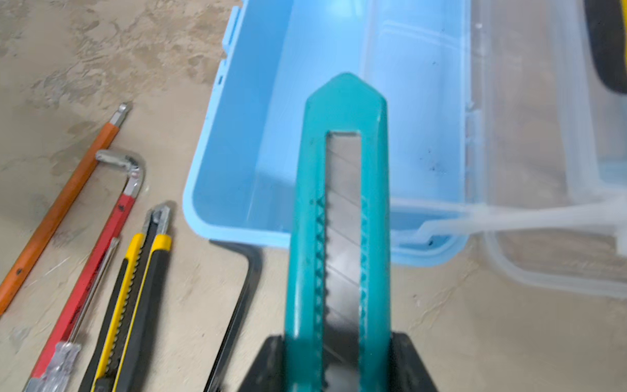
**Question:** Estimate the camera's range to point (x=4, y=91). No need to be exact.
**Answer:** About 0.37 m.

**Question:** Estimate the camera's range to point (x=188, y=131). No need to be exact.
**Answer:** About 0.31 m.

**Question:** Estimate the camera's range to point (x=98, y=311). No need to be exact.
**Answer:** About 0.28 m.

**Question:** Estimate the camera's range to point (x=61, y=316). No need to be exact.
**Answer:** About 0.27 m.

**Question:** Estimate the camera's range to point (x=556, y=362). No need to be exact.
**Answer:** About 0.20 m.

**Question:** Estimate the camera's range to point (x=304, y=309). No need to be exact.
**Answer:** About 0.08 m.

